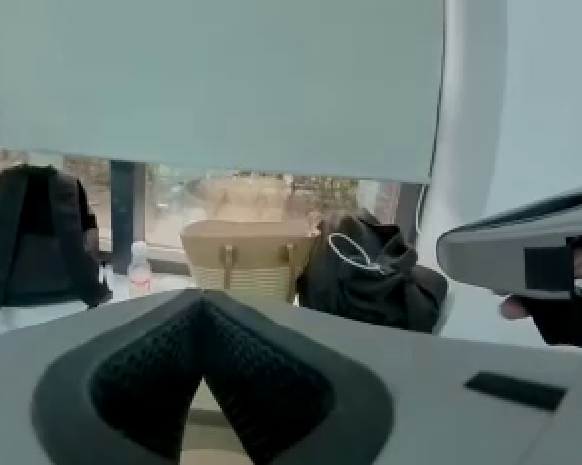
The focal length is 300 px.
### Depth of the spot at (454, 58) from the viewer?
a: 55 inches b: 104 inches c: 30 inches
c

### What's the distance from my viewpoint to the spot at (74, 337)?
a: 4 inches b: 3 inches c: 6 inches d: 2 inches
b

### Let me know the depth of the spot at (305, 74).
a: 27 inches b: 17 inches
a

### Looking at this photo, what's the depth of the spot at (14, 101)?
a: 43 inches b: 5 inches c: 21 inches d: 11 inches
c

### Camera distance of the spot at (12, 313)?
a: 7 inches b: 11 inches c: 16 inches d: 24 inches
d

